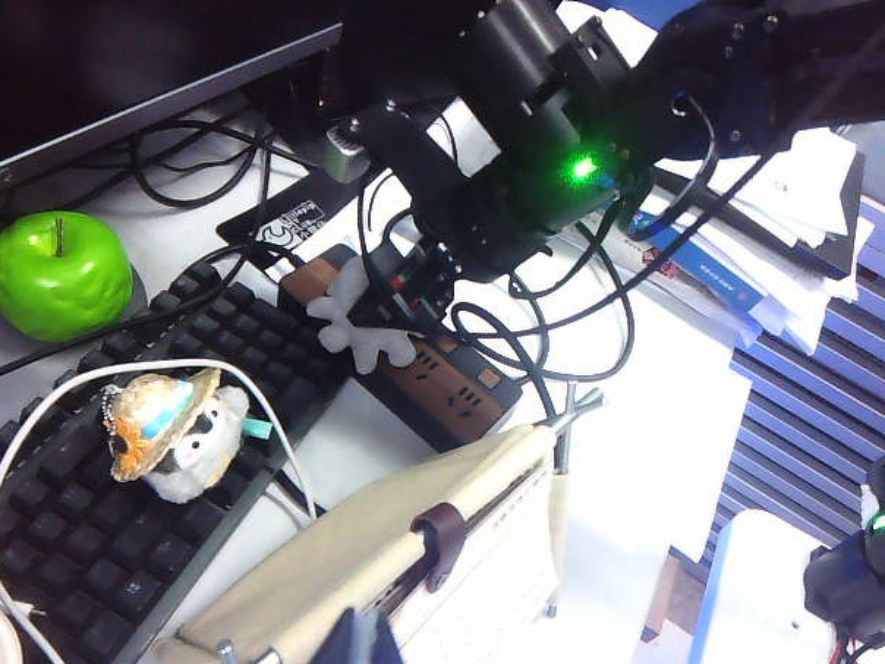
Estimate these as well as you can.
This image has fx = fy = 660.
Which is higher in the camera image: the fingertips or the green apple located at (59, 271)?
The green apple located at (59, 271) is higher in the camera image.
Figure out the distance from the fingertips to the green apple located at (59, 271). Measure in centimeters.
The gap is 37.7 centimeters.
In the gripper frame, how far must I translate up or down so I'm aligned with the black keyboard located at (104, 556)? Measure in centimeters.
Move the gripper 18.1 centimeters down.
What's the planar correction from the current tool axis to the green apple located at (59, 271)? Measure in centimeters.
Move 21.2 centimeters left and 7.0 centimeters down.
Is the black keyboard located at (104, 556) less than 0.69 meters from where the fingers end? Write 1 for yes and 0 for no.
1
